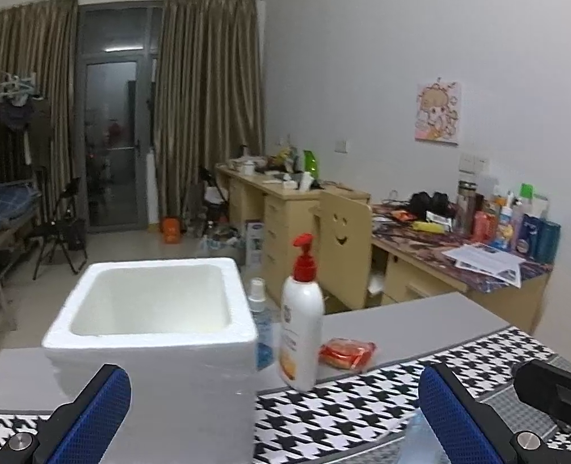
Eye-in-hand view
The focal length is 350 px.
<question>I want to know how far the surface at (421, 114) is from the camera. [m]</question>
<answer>I'd say 1.631 m.</answer>
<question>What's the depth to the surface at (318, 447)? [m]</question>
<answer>Maybe 0.322 m.</answer>
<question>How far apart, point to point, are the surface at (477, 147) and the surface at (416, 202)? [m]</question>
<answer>Estimated: 0.382 m.</answer>
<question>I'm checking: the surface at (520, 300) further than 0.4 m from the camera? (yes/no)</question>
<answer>Yes</answer>
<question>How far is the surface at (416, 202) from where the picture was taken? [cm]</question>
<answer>Roughly 142.5 cm.</answer>
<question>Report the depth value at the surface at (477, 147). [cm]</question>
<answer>The depth is 133.8 cm.</answer>
